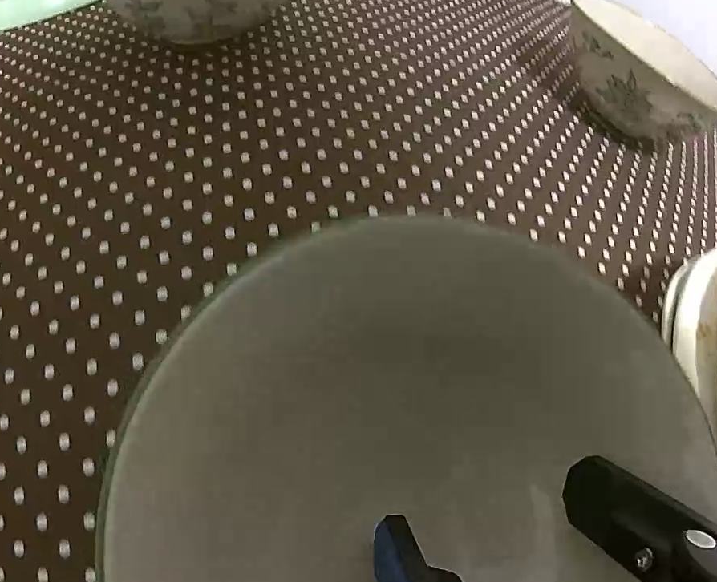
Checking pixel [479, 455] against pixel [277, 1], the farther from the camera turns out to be pixel [277, 1].
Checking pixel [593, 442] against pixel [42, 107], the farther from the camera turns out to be pixel [42, 107].
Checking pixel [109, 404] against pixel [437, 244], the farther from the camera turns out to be pixel [109, 404].
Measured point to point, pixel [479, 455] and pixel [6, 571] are 141 mm apart.
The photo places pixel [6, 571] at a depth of 99 mm.
